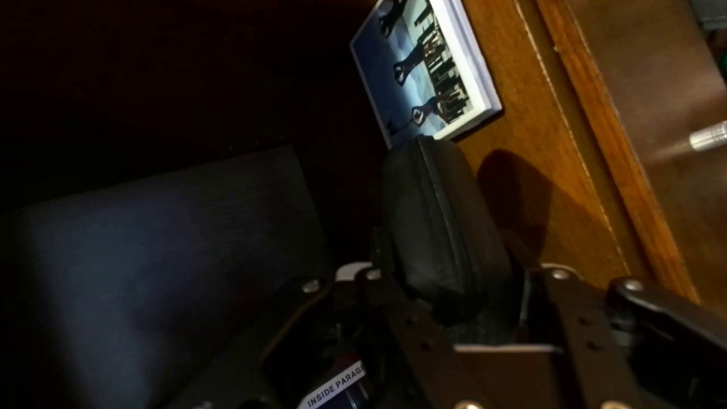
which farther point [670, 76] vs point [106, 375] ... point [106, 375]
depth at point [60, 308] (cm) ... 43
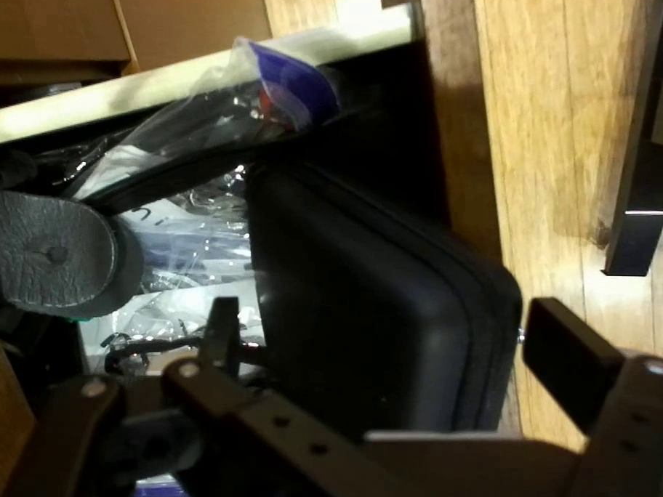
which farther point [452, 55] vs point [185, 70] ... point [185, 70]
depth at point [255, 159] (cm) ... 23
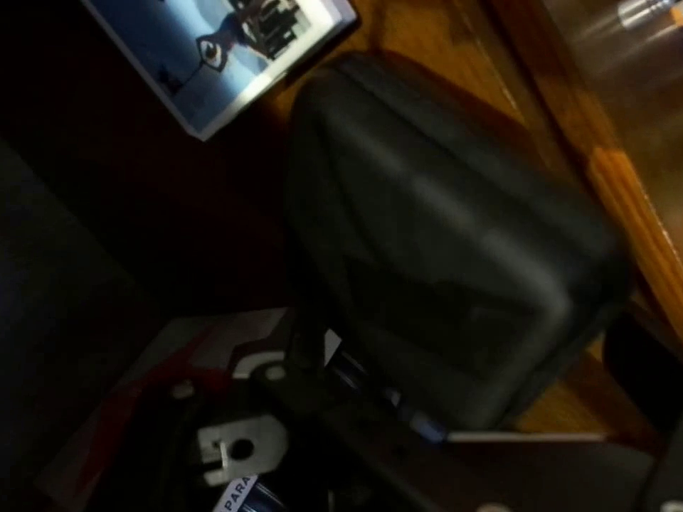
which farther point [173, 336] vs point [163, 463] ... point [173, 336]
depth at point [647, 93] (cm) ... 21
